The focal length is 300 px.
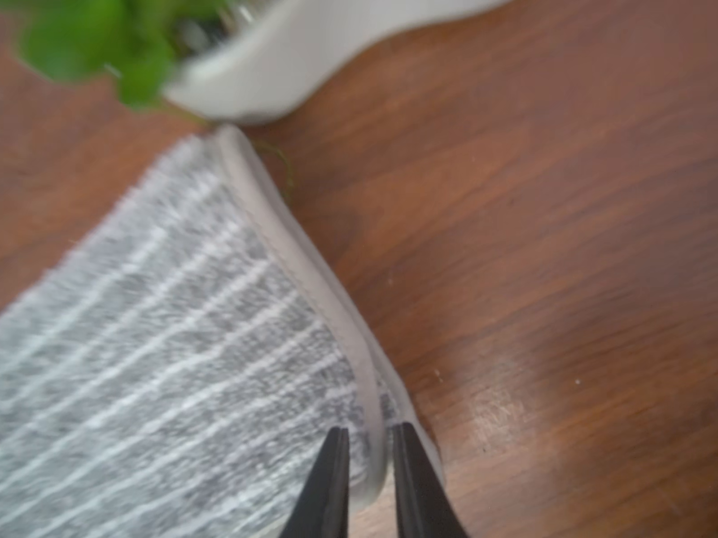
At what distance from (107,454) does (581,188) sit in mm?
198

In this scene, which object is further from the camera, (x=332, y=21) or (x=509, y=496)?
(x=509, y=496)

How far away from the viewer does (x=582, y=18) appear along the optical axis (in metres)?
0.100

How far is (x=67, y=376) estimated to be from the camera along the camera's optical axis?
0.118m

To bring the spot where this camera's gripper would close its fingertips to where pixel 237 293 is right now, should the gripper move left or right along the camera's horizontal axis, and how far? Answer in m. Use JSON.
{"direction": "left", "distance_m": 0.042}

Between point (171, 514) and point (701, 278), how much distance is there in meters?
0.204

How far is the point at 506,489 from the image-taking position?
11.4 cm

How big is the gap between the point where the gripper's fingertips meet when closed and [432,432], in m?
0.037

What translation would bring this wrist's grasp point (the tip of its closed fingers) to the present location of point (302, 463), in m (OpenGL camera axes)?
(-0.020, -0.014, -0.013)

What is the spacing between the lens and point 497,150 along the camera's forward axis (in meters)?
0.106

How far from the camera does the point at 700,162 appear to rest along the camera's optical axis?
98 mm

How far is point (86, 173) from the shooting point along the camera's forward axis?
126mm

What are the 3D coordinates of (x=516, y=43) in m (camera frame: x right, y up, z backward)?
(0.054, 0.072, -0.103)

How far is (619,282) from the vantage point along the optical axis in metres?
0.104

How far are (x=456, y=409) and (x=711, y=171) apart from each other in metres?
0.111

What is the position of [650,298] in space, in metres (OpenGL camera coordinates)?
(0.099, -0.009, -0.103)

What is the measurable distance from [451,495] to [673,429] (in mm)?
80

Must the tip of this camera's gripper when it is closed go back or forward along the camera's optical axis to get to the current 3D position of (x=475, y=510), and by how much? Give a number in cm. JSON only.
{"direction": "forward", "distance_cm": 2.1}

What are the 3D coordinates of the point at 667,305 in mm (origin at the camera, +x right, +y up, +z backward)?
(104, -11, -102)

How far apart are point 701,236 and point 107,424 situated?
0.722ft

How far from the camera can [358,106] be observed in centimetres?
11.2

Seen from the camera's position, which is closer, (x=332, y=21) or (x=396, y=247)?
(x=332, y=21)

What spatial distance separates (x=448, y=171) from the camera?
0.109 meters

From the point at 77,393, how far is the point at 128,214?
0.070 meters
